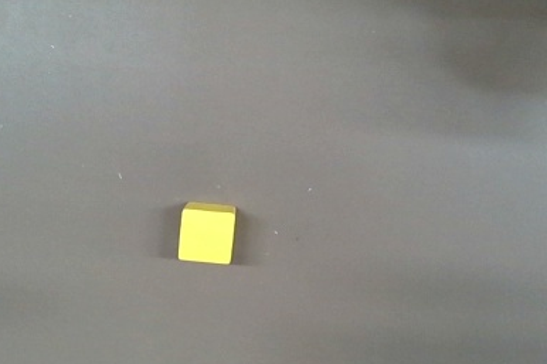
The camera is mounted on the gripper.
<question>In the real world, how wide is the yellow block?
A. 100mm
B. 49mm</question>
<answer>B</answer>
<question>What's the camera's distance to the yellow block?
A. 1488mm
B. 728mm
C. 509mm
D. 1041mm</question>
<answer>C</answer>
